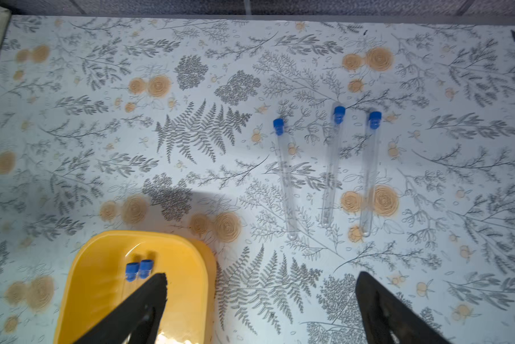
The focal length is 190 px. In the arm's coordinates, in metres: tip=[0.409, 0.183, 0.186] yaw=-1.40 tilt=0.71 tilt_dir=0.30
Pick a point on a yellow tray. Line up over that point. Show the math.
Yellow tray: pixel (184, 258)
Where the gripper would land: (273, 245)
Gap right in the picture ≈ -0.123 m
Gap up in the picture ≈ -0.018 m
Picture right, in the arm's axes = (cos(yaw), sin(yaw)) = (cos(-1.40), sin(-1.40)) = (0.170, -0.985)
Picture up, in the arm's axes = (-sin(yaw), cos(yaw)) = (0.985, 0.170)
Move = gap right · picture right + gap up · picture up = -0.123 · (0.170, -0.985) + (-0.018) · (0.985, 0.170) = (-0.039, 0.118) m
Goal = tip + move = (0.409, 0.183) + (-0.039, 0.118) = (0.370, 0.301) m
Length of the move = √((-0.039)² + 0.118²) = 0.124 m
Already lined up (within 0.02 m)? 0.124 ≥ 0.02, so no
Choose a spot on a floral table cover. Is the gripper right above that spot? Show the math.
Floral table cover: pixel (130, 111)
Where the gripper would land: (273, 245)
Gap right in the picture ≈ -0.238 m
Gap up in the picture ≈ 0.195 m
Picture right, in the arm's axes = (cos(yaw), sin(yaw)) = (cos(-1.40), sin(-1.40)) = (0.170, -0.985)
Picture up, in the arm's axes = (-sin(yaw), cos(yaw)) = (0.985, 0.170)
Move = gap right · picture right + gap up · picture up = -0.238 · (0.170, -0.985) + 0.195 · (0.985, 0.170) = (0.152, 0.268) m
Goal = tip + move = (0.409, 0.183) + (0.152, 0.268) = (0.561, 0.451) m
Length of the move = √(0.152² + 0.268²) = 0.308 m
Lined up (within 0.02 m)? 0.308 ≥ 0.02, so no
